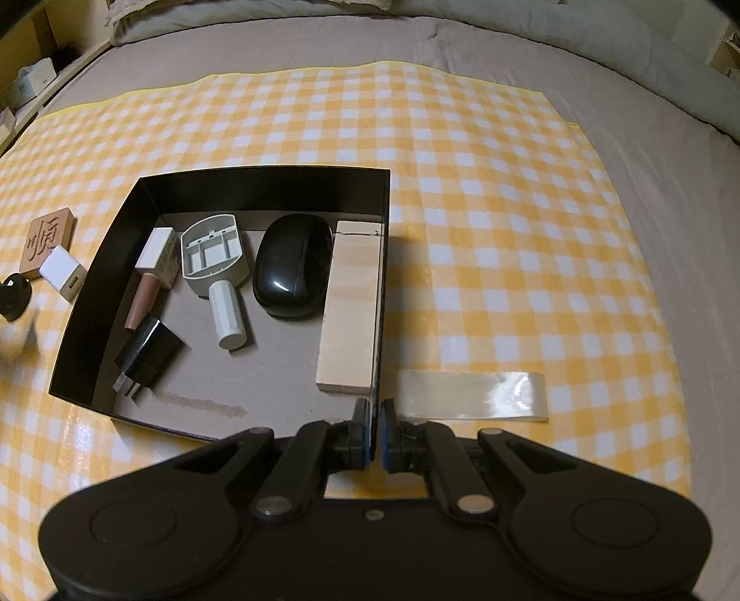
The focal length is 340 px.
the spot at pixel [575, 371] observed depth	0.229 m
the spot at pixel [454, 234] depth estimate	0.276 m
the spot at pixel [575, 371] / the spot at pixel [454, 234] distance	0.148 m
depth reading for the spot at pixel [105, 418]	0.191 m
